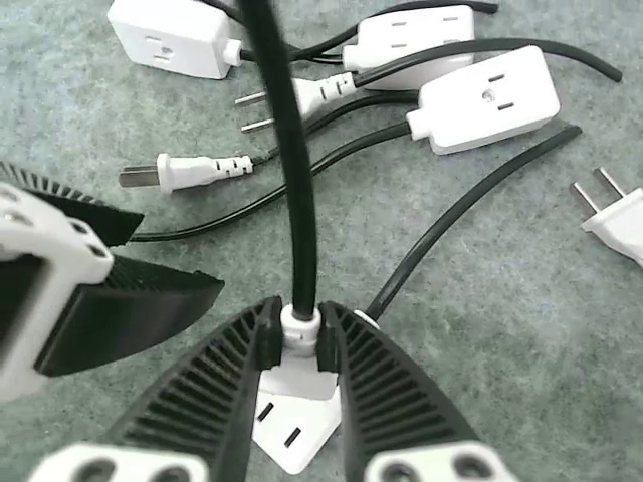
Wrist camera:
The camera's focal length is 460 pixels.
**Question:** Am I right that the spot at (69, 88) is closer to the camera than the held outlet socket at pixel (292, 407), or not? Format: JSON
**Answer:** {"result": false}

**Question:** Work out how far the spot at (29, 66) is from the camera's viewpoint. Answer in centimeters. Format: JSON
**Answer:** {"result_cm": 24.2}

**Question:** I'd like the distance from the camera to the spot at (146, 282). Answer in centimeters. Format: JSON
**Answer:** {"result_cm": 11.5}

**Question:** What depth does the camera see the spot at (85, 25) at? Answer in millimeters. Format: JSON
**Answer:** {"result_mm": 251}

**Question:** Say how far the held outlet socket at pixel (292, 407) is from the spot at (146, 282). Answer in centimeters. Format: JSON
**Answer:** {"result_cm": 7.0}

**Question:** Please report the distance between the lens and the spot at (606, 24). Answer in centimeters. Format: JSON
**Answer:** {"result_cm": 22.1}

